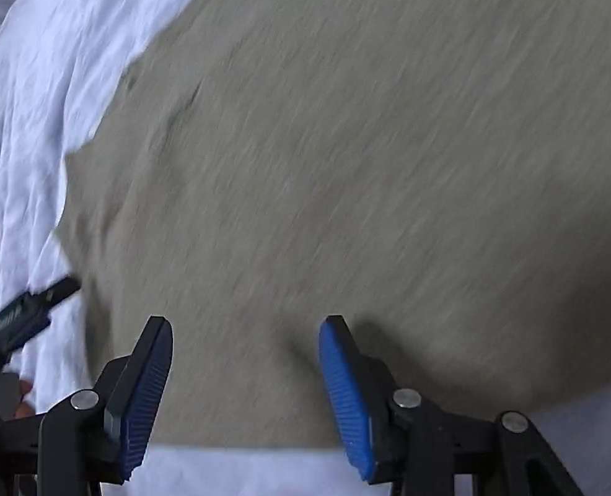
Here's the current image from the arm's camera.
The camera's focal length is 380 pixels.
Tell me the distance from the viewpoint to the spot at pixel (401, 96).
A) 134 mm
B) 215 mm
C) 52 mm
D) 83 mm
A)
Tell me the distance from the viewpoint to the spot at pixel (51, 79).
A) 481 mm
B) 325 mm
A)
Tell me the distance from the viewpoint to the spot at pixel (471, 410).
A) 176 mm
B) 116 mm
B)
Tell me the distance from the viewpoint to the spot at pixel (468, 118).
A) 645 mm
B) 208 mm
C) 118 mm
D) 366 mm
C)
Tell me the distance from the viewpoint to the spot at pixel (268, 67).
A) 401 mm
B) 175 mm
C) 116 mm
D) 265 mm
B)
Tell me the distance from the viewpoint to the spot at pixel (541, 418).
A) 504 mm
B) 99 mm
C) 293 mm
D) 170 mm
B)
